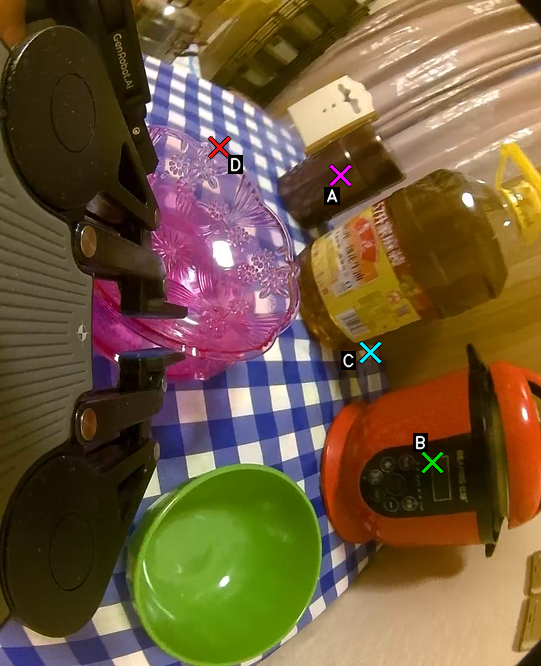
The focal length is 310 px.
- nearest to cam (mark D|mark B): Mark B
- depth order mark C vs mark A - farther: Mark C
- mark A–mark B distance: 15.8 in
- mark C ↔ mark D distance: 15.9 in
